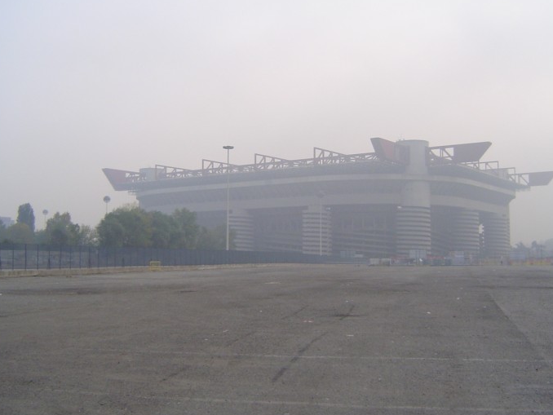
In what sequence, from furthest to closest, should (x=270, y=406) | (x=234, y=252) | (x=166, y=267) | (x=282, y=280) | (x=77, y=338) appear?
(x=234, y=252) → (x=166, y=267) → (x=282, y=280) → (x=77, y=338) → (x=270, y=406)

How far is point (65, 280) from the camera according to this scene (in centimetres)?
3684

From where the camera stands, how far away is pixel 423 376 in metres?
8.32

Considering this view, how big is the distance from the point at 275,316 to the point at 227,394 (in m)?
7.75

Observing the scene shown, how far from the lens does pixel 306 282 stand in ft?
105

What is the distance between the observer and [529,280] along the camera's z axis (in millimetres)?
32602

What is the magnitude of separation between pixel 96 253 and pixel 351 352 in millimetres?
45868

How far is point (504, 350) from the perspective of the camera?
10.3m

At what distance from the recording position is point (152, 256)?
6134 cm

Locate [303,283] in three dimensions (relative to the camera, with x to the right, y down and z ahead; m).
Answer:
(1.39, 3.87, 31.01)

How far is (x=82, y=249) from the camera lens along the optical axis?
5143 centimetres

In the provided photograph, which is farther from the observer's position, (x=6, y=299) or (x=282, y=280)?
(x=282, y=280)

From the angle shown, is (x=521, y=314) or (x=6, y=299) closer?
(x=521, y=314)

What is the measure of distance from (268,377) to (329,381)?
0.85 meters

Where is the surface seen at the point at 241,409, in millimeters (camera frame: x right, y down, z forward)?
(-398, 2268, 6830)

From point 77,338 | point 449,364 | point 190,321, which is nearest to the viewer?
point 449,364

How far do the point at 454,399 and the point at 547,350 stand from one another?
4.01 meters

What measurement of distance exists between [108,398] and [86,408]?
16.8 inches

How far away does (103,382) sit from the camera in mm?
8049

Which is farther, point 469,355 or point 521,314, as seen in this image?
point 521,314

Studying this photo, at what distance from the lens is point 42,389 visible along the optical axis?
776 centimetres

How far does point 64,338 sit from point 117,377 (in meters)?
3.77

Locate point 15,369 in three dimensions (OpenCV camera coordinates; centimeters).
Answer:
(-379, 236, 887)
